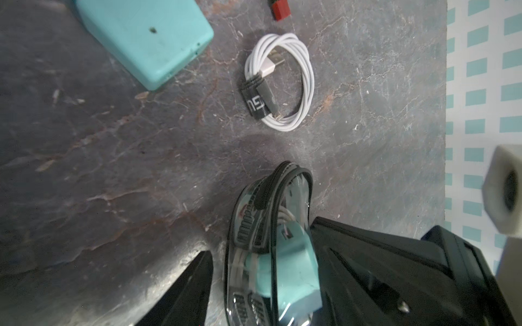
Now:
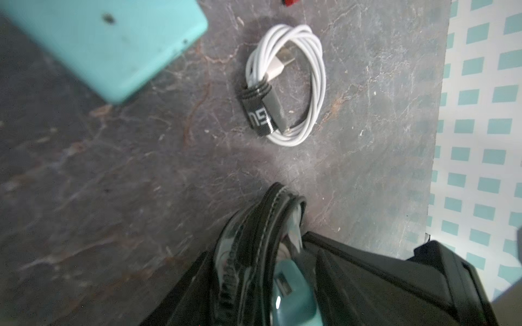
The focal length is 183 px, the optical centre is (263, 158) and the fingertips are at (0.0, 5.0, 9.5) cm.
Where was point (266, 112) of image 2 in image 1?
[259, 98]
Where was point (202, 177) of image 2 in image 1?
[211, 150]
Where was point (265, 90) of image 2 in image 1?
[258, 81]
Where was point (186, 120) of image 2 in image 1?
[199, 105]
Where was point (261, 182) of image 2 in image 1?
[260, 161]
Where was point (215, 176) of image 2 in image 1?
[221, 151]
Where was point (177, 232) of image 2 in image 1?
[192, 192]
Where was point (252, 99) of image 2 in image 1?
[249, 88]
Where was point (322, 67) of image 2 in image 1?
[310, 67]
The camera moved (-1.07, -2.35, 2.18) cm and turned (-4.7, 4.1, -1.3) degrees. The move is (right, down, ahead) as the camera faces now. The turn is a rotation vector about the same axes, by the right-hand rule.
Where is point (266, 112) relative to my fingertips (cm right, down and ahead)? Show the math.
Same point in image 1: (259, 98)
Lens distortion: small, but non-square pixels can throw off triangulation
Depth ≈ 9.1 cm
Right of the camera ≈ 0.1 cm
Down from the camera ≈ -2.1 cm
From the fingertips = (right, down, depth) - fingertips = (0.1, -2.1, 9.1) - (0.0, 5.0, 9.5) = (0.1, -7.1, -0.4) cm
Is that point where the fingertips would close? no
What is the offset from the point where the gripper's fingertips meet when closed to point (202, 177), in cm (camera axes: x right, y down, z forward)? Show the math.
Same point in image 1: (211, 150)
Lens distortion: small
With the camera's turn undone = (211, 150) rotated by (4.7, -4.1, 1.3) degrees = (196, 133)
Disparity in y = 133 - 177 = -44 px
Pixels from centre = 133 - 158 = -25 px
Depth = (focal length × move down - pixels from centre × move ahead) / disparity = (183 × (-2.35) - (-25) × 2.18) / (-44) = (-430.05 - (-54.5)) / (-44) = -375.55 / (-44) = 8.5 cm
Right of the camera = (x - centre x) × depth / focal length = (202 - 263) × 8.5 / 183 = -2.8 cm
Down from the camera = (y - centre y) × depth / focal length = (177 - 158) × 8.5 / 183 = 0.9 cm
From the fingertips = (right, down, depth) - fingertips = (-2.8, 0.9, 8.5) - (0.0, 5.0, 9.5) = (-2.8, -4.1, -1.0) cm
Is that point where the fingertips would close? no
